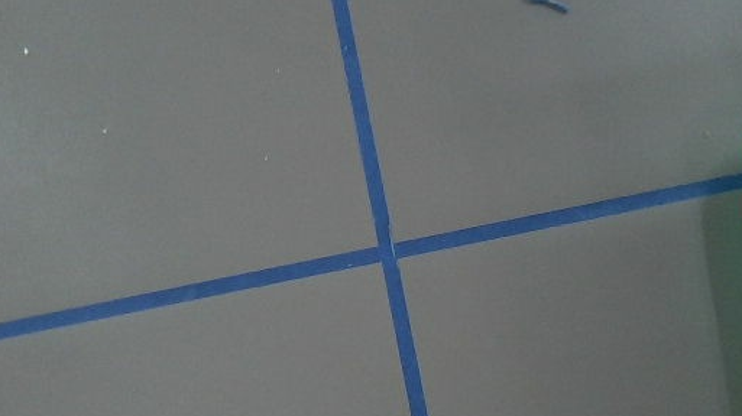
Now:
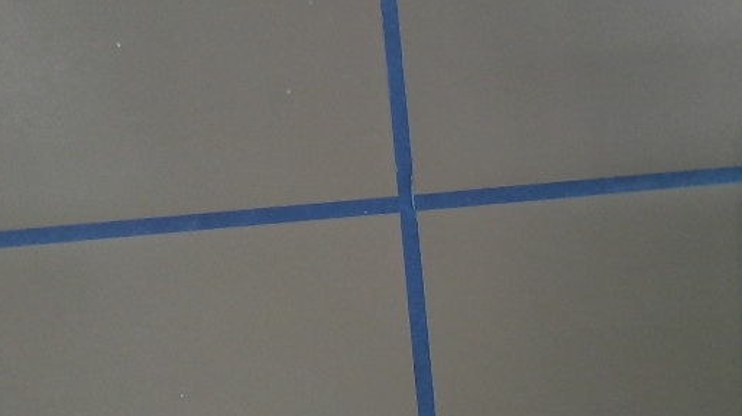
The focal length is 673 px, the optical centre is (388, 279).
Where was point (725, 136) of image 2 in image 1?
[681, 155]
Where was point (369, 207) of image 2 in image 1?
[352, 258]
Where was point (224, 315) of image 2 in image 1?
[228, 375]
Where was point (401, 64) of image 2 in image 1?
[368, 121]
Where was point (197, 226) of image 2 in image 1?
[194, 293]
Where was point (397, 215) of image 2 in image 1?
[379, 265]
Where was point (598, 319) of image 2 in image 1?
[579, 342]
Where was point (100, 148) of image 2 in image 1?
[96, 230]
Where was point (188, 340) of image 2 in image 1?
[196, 401]
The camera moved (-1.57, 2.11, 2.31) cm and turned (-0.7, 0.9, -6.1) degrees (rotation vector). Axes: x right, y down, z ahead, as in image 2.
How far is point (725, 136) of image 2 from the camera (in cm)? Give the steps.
Match in image 1: (681, 155)
Lens distortion: small
Corrected for the turn = (681, 155) rotated by (0.7, -0.9, 6.1) degrees = (681, 179)
Parallax in x = 681 - 725 = -44 px
Pixels from centre = 681 - 388 = 293 px
Depth = (focal length · move right - pixels from centre · move ahead) / parallax = (673 · (-1.57) - 293 · 2.31) / (-44) = (-1056.61 - 676.83) / (-44) = -1733.44 / (-44) = 39.4 cm
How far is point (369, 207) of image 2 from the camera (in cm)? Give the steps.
Match in image 1: (352, 258)
Lens distortion: small
Corrected for the turn = (352, 258) rotated by (0.7, -0.9, 6.1) degrees = (344, 245)
Parallax in y = 245 - 207 = 38 px
Pixels from centre = 245 - 279 = -34 px
Depth = (focal length · move down - pixels from centre · move ahead) / parallax = (673 · 2.11 - (-34) · 2.31) / 38 = (1420.03 - (-78.54)) / 38 = 1498.57 / 38 = 39.4 cm
